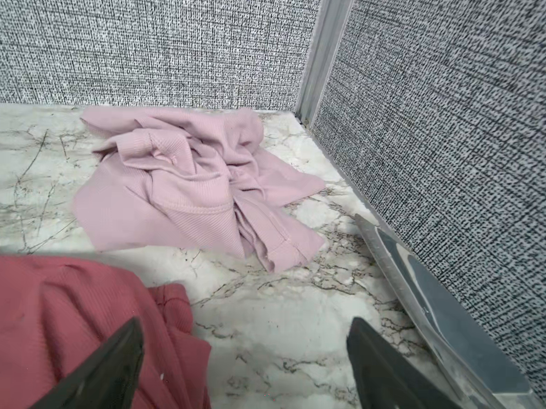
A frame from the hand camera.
### Which is the more faraway one, the pink cloth located at (183, 184) or the metal strip located at (432, 305)?
1) the pink cloth 2) the metal strip
2)

### Compute the norm of the vector from the surface at (109, 228) to the red cloth located at (12, 323).
1) 82 millimetres 2) 18 millimetres 3) 38 millimetres
1)

### What depth would a depth sensor at the camera report for the red cloth located at (12, 323)?
1) 110 millimetres 2) 75 millimetres
1)

### Find which of the surface at (118, 60) and the surface at (129, 265) lies farther from the camera.
1) the surface at (118, 60) 2) the surface at (129, 265)
1)

### Depth order question: does the surface at (420, 234) come after the surface at (205, 199) going away from the camera?
1) Yes 2) No
1)

### hey which is further back, the surface at (487, 327) or the surface at (451, 333)
1) the surface at (487, 327) 2) the surface at (451, 333)
1)

### What depth would a depth sensor at the camera report for the surface at (109, 228)?
1) 333 millimetres 2) 182 millimetres
2)

